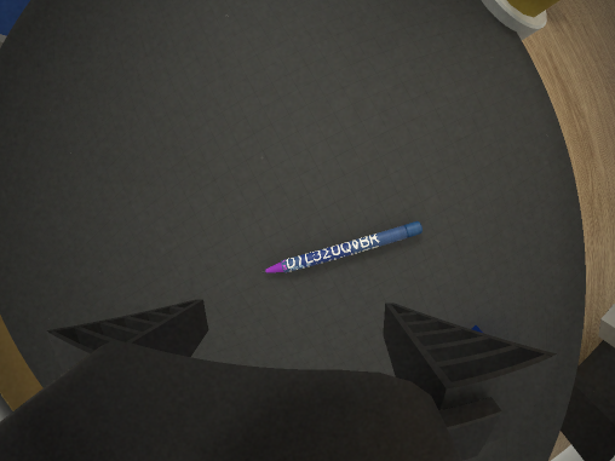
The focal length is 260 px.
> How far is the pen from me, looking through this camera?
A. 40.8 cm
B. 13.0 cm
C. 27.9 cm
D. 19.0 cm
D.
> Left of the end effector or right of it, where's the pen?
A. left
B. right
B.
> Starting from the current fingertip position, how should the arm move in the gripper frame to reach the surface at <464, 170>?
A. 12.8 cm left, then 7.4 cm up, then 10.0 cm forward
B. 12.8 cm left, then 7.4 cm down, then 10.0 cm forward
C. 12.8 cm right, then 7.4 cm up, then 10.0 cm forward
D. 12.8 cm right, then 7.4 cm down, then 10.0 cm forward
C.
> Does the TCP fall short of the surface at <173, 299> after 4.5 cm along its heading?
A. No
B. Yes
B.
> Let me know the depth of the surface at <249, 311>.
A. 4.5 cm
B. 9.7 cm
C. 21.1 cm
C.
